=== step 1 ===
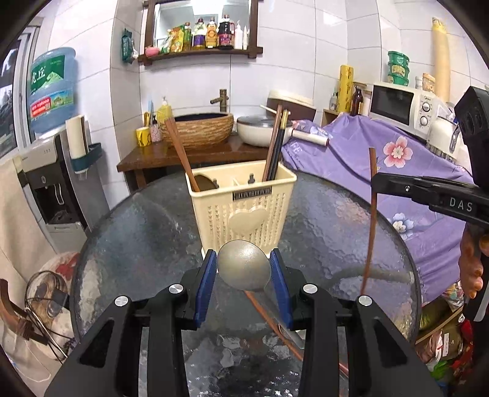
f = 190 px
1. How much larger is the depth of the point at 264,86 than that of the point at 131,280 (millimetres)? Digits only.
787
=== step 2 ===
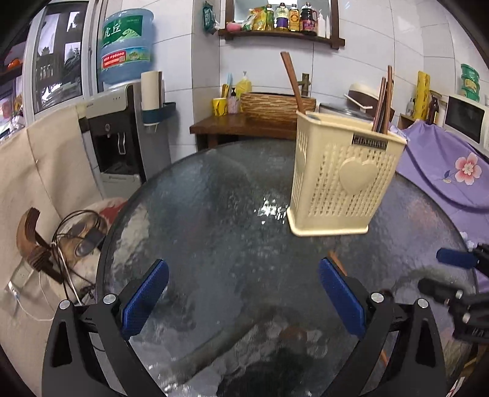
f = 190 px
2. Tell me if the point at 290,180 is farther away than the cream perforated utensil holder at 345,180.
yes
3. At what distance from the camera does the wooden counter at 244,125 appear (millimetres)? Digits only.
790
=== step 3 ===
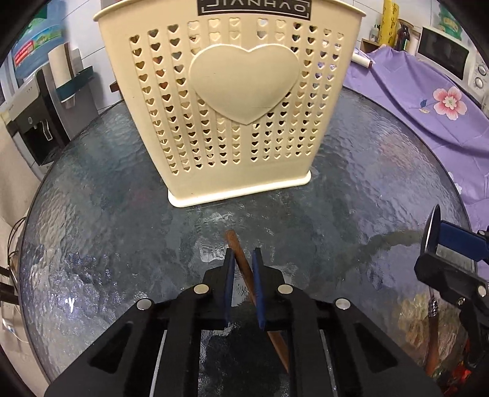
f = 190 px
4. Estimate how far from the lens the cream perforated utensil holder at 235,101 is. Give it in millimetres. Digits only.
90
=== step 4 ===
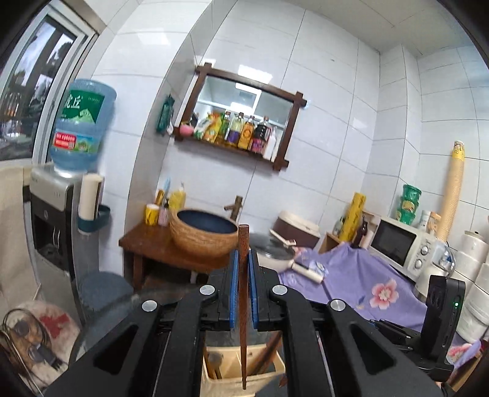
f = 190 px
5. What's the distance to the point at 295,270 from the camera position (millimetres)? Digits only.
873
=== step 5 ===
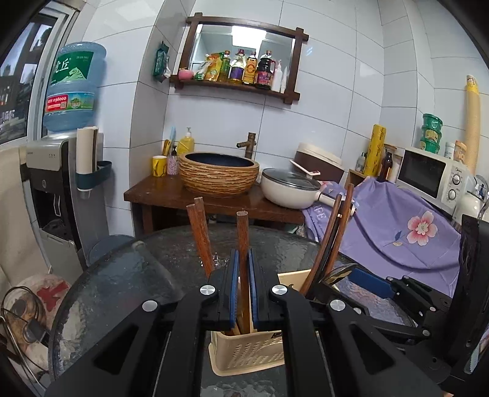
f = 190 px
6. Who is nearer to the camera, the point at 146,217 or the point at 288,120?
point at 146,217
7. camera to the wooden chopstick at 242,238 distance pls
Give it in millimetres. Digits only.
125
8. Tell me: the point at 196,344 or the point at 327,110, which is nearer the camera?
point at 196,344
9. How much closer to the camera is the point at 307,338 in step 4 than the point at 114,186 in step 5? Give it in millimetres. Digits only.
693
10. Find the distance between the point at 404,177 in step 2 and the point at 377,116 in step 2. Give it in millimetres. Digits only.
405
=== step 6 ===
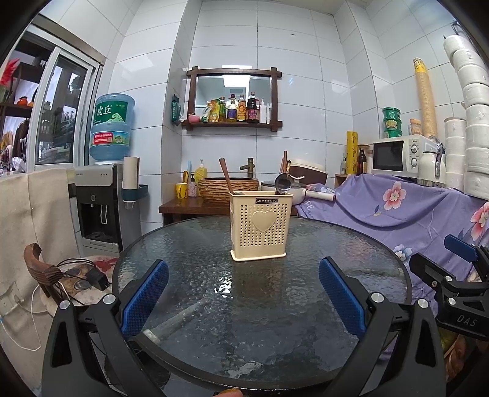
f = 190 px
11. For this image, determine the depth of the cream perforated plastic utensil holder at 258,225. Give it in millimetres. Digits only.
417
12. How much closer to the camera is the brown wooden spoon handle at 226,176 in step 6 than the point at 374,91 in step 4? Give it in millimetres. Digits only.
723
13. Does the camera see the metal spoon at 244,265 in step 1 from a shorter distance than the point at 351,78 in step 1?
yes
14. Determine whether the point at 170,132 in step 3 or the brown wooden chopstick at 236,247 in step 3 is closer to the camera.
point at 170,132 in step 3
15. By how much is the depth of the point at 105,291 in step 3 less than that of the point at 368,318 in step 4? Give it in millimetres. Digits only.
498
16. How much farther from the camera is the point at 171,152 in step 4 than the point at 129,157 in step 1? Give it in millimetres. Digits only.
316
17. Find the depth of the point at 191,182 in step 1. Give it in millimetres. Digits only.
246
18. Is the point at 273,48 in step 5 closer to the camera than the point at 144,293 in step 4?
no
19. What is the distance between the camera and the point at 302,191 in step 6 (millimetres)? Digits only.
1044
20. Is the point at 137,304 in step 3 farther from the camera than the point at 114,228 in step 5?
no
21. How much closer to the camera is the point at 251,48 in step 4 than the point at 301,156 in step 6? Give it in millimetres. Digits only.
427
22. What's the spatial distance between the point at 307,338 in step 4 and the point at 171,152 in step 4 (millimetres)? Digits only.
1248
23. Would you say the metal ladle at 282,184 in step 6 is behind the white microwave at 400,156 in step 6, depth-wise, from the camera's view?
no
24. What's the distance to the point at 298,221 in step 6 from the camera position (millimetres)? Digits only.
769
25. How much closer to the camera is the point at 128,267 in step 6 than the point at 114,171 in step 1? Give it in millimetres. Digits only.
448
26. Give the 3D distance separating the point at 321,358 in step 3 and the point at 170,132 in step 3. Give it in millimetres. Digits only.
125
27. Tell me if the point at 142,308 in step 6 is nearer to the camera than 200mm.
yes
